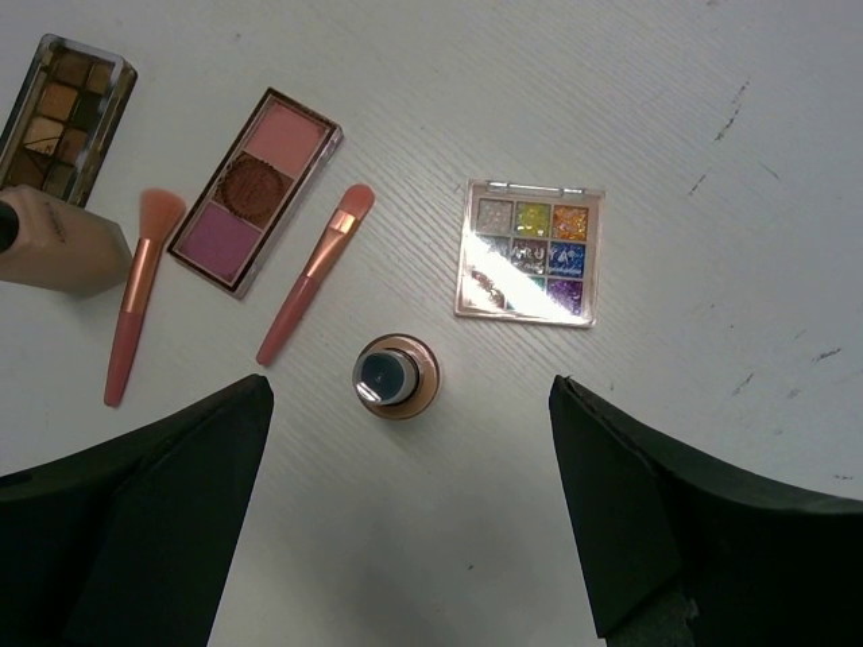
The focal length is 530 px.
1. left/right distance from the fingertips to the palette at (529, 266)
Best guess: 5.6 centimeters to the right.
2. How far away along the pointing direction is the tan bottle from the gripper fingertips?
Approximately 9.4 centimeters.
3. Relative to where the hand is now, is the tan bottle left or right?
Hmm, left.
4. Compute the distance along the gripper's forward axis from the finger tips to the palette at (529, 266).
Still 11.7 centimeters.
